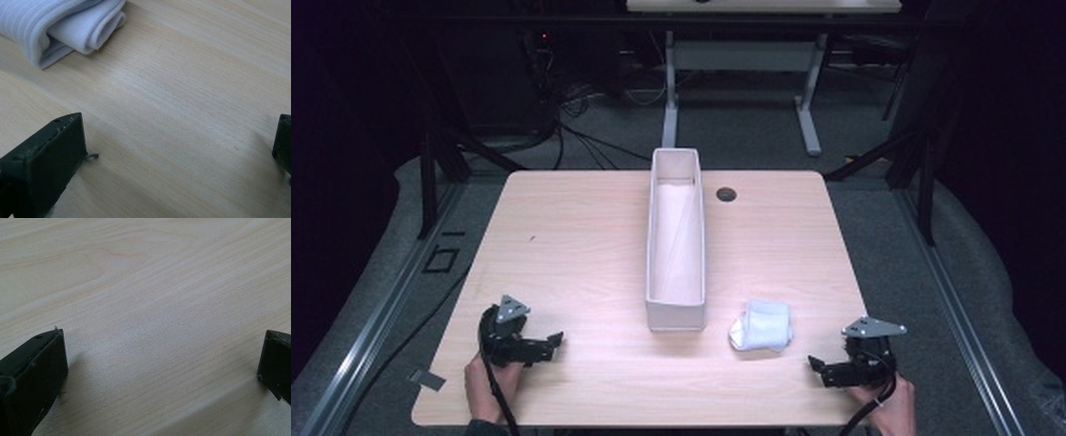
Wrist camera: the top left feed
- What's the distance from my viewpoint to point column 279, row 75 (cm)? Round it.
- About 11cm
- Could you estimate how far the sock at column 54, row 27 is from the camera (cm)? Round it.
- About 11cm
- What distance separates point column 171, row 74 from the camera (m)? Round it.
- About 0.12m
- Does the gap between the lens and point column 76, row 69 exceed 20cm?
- No
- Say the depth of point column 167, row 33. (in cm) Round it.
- About 13cm
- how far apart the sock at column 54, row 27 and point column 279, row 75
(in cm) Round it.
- About 13cm
